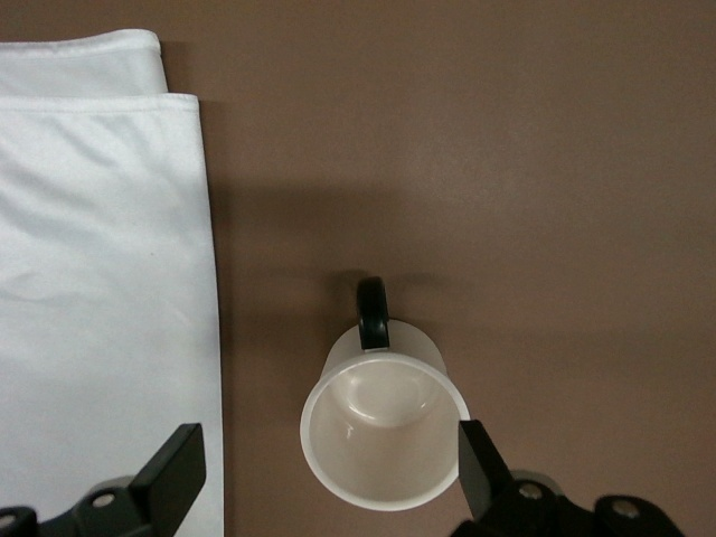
[request] How do point [77, 122] and point [510, 498] compare, which is closer to the camera?
[reply] Going with point [510, 498].
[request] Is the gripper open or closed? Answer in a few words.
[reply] It is open
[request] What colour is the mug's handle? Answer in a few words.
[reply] Black
[request] Which has the larger depth value, point [567, 27] or point [52, 492]?
[reply] Point [52, 492] is more distant.
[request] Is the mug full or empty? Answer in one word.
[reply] Empty
[request] Distance of the mug at [380, 431] from camera < 0.5 m?
[reply] Yes.
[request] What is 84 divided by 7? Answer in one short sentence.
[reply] 84 divided by 7 is 12.
